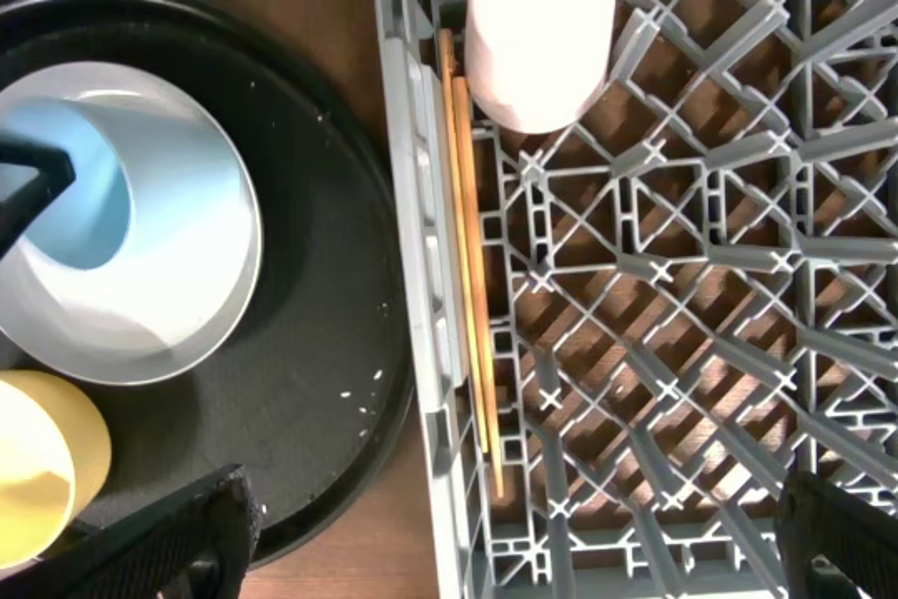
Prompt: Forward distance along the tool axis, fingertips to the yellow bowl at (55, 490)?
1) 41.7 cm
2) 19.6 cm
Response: 2)

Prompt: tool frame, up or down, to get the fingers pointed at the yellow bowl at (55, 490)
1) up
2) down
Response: 2)

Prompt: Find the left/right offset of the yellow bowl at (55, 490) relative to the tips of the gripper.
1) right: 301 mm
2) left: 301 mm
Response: 2)

